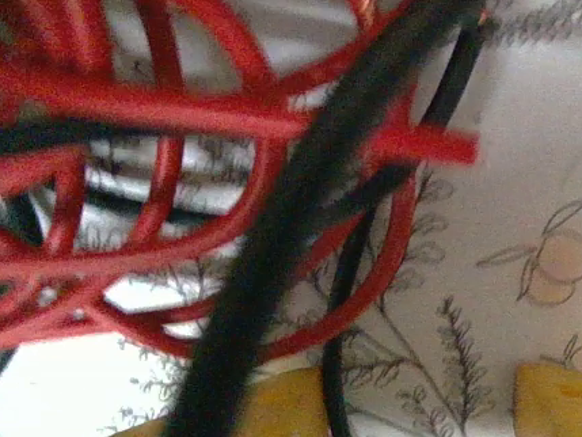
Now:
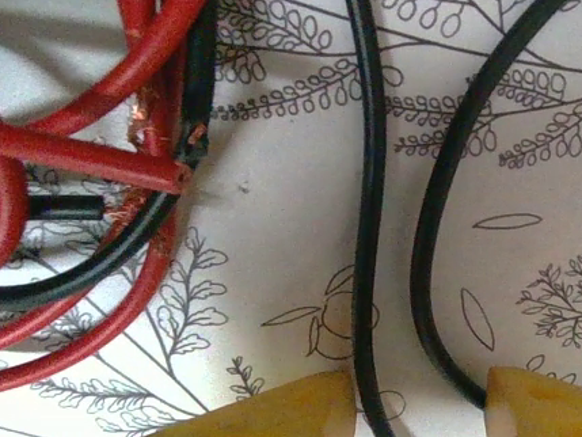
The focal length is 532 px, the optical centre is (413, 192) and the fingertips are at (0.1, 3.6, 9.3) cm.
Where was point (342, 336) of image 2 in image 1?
[555, 279]
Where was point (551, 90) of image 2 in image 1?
out of view
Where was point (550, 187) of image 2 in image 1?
out of view
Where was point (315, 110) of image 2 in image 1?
[557, 37]
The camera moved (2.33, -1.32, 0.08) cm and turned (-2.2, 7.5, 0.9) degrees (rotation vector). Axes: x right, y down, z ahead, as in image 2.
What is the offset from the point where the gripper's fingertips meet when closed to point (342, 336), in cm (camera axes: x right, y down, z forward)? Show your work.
Match in image 1: (555, 279)
Lens distortion: small
Corrected for the turn = (555, 279) rotated by (2.2, -7.5, -0.9) degrees = (483, 255)
Parallax in x = 483 - 342 = 141 px
Pixels from centre = 483 - 413 = 70 px
Depth = (focal length * move right - pixels from centre * move ahead) / parallax = (532 * 2.33 - 70 * 0.08) / 141 = (1239.56 - 5.6) / 141 = 1233.96 / 141 = 8.8 cm
Right of the camera = (x - centre x) * depth / focal length = (342 - 413) * 8.8 / 532 = -1.2 cm
Down from the camera = (y - centre y) * depth / focal length = (336 - 192) * 8.8 / 532 = 2.4 cm
Offset = (right, down, depth) - fingertips = (-1.2, 2.4, 8.8) - (0.1, 3.6, 9.3) = (-1.3, -1.2, -0.5) cm
Between the fingers? maybe
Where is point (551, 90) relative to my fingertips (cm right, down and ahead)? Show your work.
Match in image 1: out of view, so can't triangulate
Estimated depth: about 7.7 cm
Right of the camera = (x - centre x) * depth / focal length = (551 - 413) * 7.7 / 532 = 2.0 cm
Down from the camera = (y - centre y) * depth / focal length = (90 - 192) * 7.7 / 532 = -1.5 cm
Offset = (right, down, depth) - fingertips = (2.0, -1.5, 7.7) - (0.1, 3.6, 9.3) = (1.9, -5.1, -1.6) cm
Between the fingers? no
